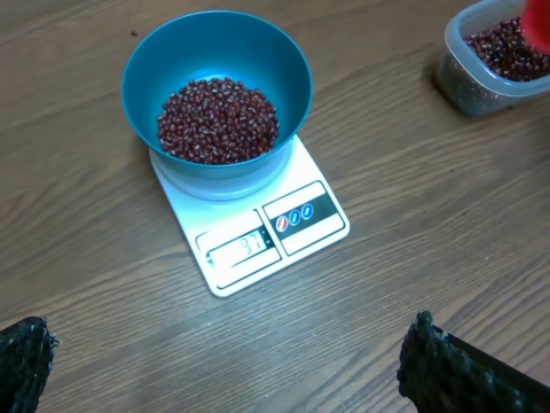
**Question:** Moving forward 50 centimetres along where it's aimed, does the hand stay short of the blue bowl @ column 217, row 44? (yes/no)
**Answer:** no

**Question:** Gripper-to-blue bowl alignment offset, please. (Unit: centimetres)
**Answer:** left: 1.6 centimetres; up: 5.5 centimetres

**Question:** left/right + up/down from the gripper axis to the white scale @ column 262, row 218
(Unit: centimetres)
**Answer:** right: 3.0 centimetres; down: 9.9 centimetres

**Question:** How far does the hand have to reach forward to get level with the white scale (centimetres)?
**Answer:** 25.3 centimetres

